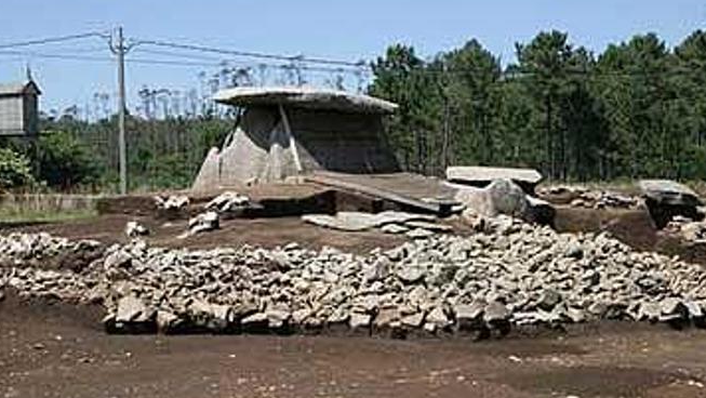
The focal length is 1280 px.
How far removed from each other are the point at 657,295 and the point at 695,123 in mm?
38303

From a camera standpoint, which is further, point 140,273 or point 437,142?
point 437,142

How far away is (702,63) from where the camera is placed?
178 feet

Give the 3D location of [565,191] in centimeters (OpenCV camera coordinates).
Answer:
(460, -15, 2780)

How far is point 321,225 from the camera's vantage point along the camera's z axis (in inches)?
778

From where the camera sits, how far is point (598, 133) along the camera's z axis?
174 ft

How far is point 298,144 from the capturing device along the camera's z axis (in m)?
24.1

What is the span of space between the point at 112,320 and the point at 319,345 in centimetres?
269

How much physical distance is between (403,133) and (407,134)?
19cm

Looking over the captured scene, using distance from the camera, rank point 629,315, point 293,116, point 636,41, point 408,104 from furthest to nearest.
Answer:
point 636,41
point 408,104
point 293,116
point 629,315

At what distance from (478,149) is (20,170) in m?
19.5

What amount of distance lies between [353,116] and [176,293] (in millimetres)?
10464

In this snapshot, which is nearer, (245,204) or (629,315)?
(629,315)

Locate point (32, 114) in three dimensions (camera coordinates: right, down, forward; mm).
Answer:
(-14234, -3779, 56631)

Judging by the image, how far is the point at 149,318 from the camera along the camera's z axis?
15.1 metres

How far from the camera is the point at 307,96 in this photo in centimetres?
2414

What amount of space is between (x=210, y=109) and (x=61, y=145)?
11968 mm

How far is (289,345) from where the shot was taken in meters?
14.1

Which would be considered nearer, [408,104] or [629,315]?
[629,315]

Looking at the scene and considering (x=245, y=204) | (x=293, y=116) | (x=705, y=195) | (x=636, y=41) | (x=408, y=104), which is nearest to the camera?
(x=245, y=204)

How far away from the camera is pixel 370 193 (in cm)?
2195

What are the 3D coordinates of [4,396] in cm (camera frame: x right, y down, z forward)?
(-308, 175, 1121)

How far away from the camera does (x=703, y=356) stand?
45.4 feet
